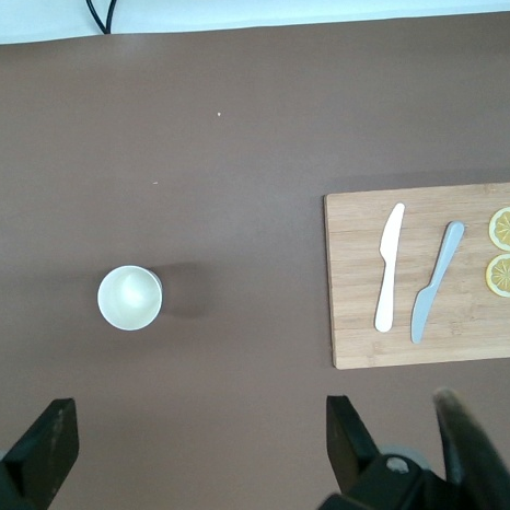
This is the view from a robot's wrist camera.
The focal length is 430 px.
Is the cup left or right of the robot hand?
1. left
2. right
1. left
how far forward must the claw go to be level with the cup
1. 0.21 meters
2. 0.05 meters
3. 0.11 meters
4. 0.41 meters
4. 0.41 meters
